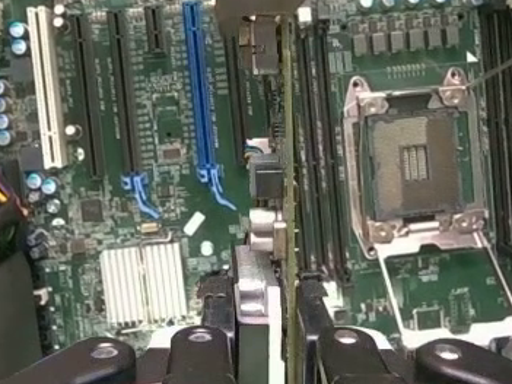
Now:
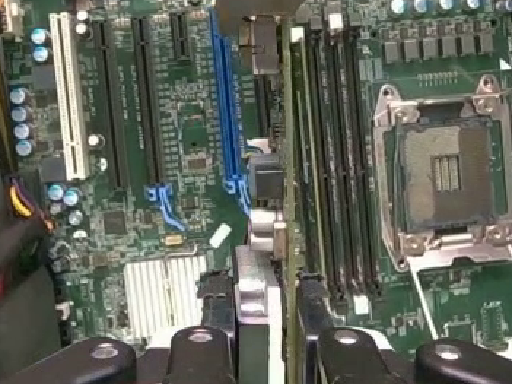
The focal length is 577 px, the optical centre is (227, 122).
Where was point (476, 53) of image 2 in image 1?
[443, 46]
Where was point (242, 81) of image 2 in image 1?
[216, 73]
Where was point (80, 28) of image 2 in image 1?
[58, 22]
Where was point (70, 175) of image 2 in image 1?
[48, 164]
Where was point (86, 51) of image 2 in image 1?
[64, 44]
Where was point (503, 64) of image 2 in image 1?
[470, 57]
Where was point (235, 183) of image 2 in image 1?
[207, 172]
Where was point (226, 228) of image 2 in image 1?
[200, 216]
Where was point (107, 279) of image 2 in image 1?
[84, 266]
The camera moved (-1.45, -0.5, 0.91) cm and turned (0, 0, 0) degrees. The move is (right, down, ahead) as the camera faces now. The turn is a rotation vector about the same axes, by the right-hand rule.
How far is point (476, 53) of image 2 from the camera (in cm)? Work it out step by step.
Same point in image 1: (443, 46)
Lens distortion: small
With the camera's turn undone = (443, 46) rotated by (0, 0, 0) degrees = (443, 46)
Shift in x = 443 − 476 = -33 px
Pixels from centre = 443 − 227 = 216 px
Depth = (focal length × move right − pixels from centre × move ahead) / shift = (577 × (-1.45) − 216 × 0.91) / (-33) = (-836.65 − 196.56) / (-33) = -1033.21 / (-33) = 31.3 cm
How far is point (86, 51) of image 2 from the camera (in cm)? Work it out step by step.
Same point in image 1: (64, 44)
Lens distortion: small
With the camera's turn undone = (64, 44) rotated by (0, 0, 0) degrees = (64, 44)
Shift in x = 64 − 86 = -22 px
Pixels from centre = 64 − 227 = -163 px
Depth = (focal length × move right − pixels from centre × move ahead) / shift = (577 × (-1.45) − (-163) × 0.91) / (-22) = (-836.65 − (-148.33)) / (-22) = -688.32 / (-22) = 31.3 cm
